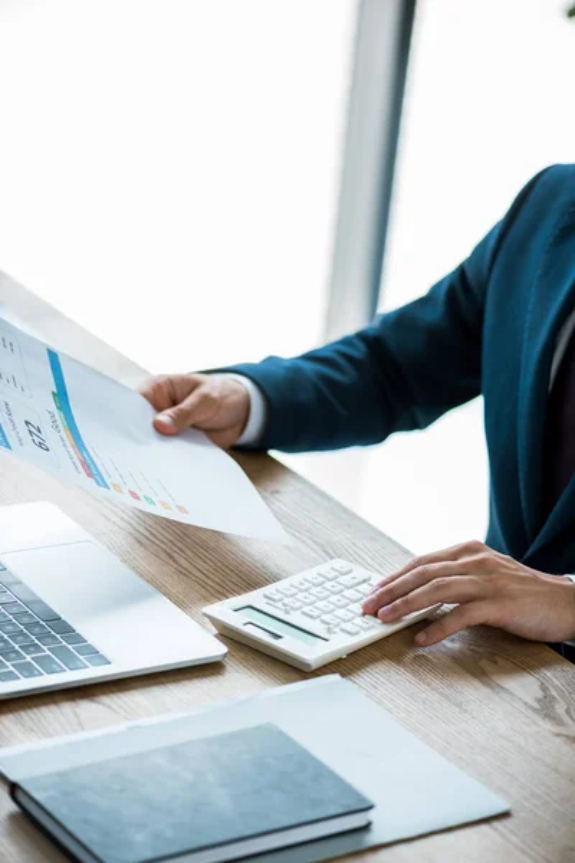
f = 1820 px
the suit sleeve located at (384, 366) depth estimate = 194 cm
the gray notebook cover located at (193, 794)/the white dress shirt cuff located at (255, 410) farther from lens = the white dress shirt cuff
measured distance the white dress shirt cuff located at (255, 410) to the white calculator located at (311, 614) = 42 cm
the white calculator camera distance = 137 cm
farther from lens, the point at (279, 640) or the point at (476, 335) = the point at (476, 335)
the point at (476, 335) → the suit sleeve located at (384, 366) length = 11 cm
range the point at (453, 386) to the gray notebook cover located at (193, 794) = 93 cm
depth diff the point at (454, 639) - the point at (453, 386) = -59 cm
